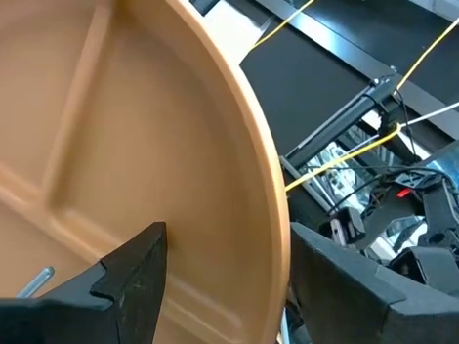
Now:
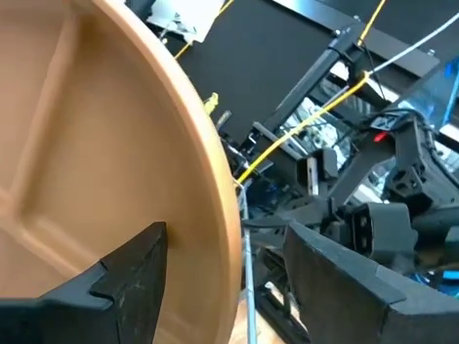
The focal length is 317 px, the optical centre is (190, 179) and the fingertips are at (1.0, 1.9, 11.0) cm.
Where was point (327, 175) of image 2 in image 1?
[356, 232]
